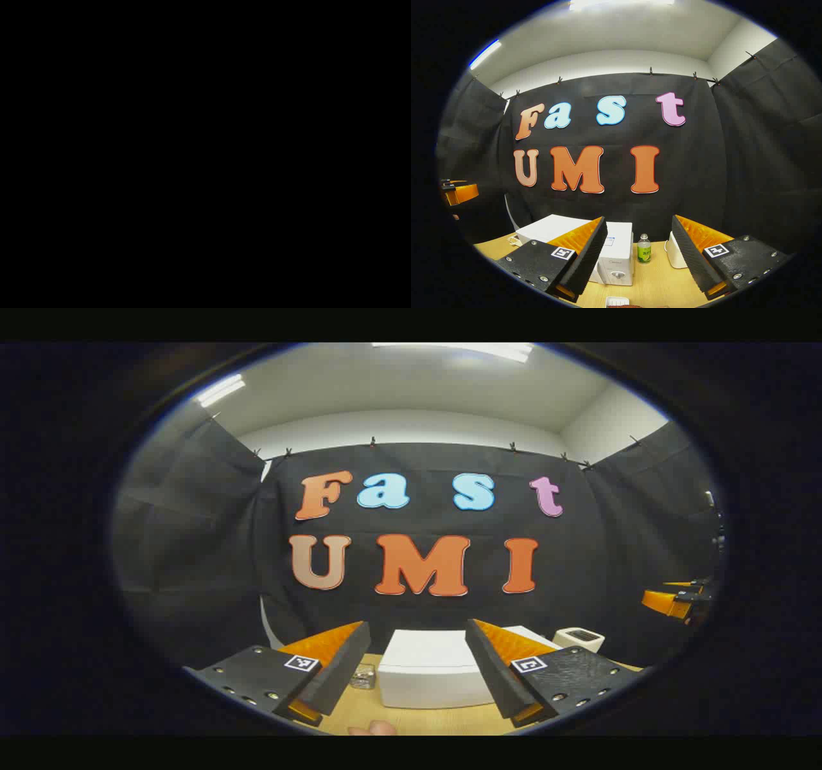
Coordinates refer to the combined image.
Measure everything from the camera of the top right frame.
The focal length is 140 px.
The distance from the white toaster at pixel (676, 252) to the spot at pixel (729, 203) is 55.6 centimetres.
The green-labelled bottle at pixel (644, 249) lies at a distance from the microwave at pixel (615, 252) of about 21.3 centimetres.
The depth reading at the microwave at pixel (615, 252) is 29.3 centimetres.
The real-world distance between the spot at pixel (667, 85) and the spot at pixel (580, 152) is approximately 78.6 centimetres.
